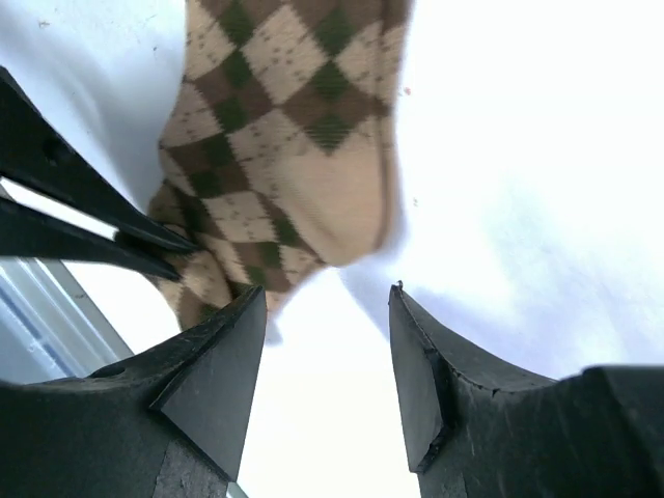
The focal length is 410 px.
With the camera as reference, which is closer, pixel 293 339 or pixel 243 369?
pixel 243 369

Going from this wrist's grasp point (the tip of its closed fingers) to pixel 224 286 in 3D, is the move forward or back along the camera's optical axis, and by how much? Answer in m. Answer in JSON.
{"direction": "forward", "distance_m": 0.037}

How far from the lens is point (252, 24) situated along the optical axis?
142mm

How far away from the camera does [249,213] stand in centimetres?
17.3

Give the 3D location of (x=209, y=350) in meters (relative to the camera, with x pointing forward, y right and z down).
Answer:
(0.089, -0.029, 0.023)

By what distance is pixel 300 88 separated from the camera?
0.471ft

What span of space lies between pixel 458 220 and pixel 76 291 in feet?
0.809

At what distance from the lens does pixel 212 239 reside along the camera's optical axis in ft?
0.609

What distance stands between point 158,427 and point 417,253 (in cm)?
11.8

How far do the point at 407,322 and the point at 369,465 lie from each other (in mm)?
157

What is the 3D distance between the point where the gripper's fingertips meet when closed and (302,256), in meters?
0.031

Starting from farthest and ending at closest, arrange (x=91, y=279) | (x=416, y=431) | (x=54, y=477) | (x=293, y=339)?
(x=91, y=279) > (x=293, y=339) > (x=416, y=431) > (x=54, y=477)

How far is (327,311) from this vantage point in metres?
0.192

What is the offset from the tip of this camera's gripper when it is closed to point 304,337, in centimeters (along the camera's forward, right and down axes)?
(5.5, -1.3, 2.7)

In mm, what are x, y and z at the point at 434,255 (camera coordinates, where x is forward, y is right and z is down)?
(160, 37, 3)

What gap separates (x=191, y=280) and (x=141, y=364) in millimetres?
103

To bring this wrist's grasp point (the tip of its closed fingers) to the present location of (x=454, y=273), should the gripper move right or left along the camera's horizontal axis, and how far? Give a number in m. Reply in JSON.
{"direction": "right", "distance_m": 0.050}

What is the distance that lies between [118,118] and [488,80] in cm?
16.3

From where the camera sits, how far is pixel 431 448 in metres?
0.078

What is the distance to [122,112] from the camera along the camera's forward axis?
0.614 ft

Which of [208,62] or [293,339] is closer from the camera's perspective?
[208,62]

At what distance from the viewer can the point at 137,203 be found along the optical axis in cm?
20.8

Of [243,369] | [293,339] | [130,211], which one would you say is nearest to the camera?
[243,369]

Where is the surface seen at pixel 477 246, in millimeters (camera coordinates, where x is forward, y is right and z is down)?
(152, 51, 0)

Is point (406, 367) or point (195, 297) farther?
point (195, 297)

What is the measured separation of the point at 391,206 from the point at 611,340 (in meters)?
0.095

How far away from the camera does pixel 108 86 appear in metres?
0.184
